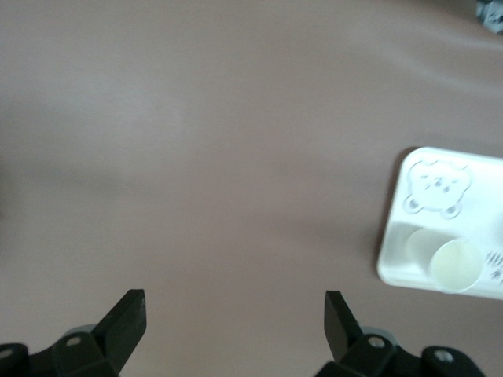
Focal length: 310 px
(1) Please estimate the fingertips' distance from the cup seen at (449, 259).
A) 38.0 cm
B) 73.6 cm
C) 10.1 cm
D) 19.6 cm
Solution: A) 38.0 cm
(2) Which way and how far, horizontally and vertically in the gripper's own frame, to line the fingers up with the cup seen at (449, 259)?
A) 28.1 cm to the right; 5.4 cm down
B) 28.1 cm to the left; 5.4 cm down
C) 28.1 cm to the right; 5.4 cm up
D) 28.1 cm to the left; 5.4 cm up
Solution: A) 28.1 cm to the right; 5.4 cm down
